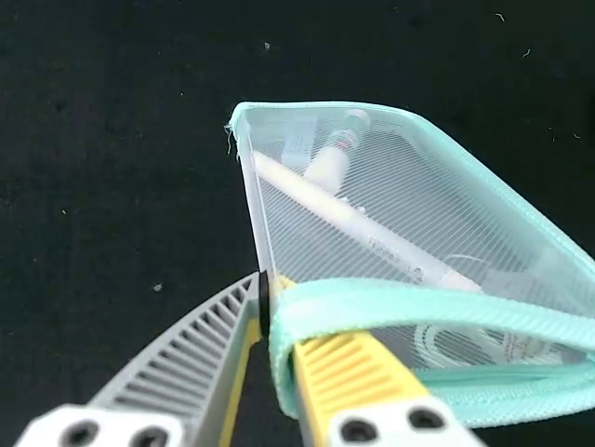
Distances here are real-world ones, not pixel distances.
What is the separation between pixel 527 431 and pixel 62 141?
35.1cm

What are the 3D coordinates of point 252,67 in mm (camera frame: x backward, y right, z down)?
(-307, -25, -109)

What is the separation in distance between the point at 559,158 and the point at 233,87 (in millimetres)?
241

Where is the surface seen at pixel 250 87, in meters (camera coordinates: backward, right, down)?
(-0.303, -0.027, -0.094)

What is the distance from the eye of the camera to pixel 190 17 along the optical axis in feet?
1.031

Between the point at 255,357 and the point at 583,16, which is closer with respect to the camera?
the point at 255,357

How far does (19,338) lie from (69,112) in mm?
148

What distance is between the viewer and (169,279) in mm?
264

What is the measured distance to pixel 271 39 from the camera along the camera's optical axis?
1.033ft

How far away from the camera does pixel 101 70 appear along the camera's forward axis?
11.70 inches

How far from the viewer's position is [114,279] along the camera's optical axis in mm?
261

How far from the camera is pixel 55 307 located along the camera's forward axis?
0.255 m

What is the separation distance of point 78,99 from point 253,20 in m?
0.137

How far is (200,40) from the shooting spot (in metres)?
0.310

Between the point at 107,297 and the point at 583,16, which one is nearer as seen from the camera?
the point at 107,297

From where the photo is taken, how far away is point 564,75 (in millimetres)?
327

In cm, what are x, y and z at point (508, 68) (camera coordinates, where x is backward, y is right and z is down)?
(-32.4, 16.8, -11.4)

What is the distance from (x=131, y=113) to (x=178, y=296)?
0.130 meters

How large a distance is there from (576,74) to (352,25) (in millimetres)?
179

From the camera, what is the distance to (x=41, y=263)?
0.856 ft
